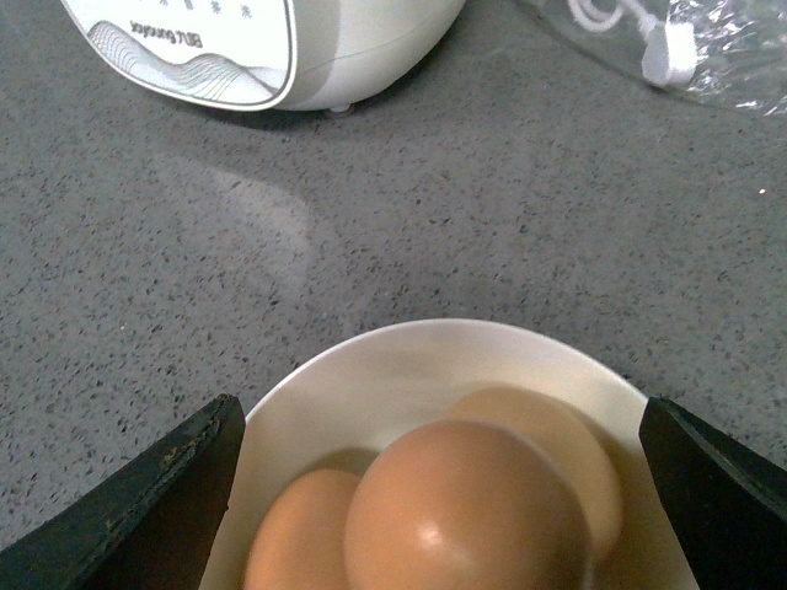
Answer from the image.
forward gripper travel left to the bowl at pixel x=391, y=380:
32 millimeters.
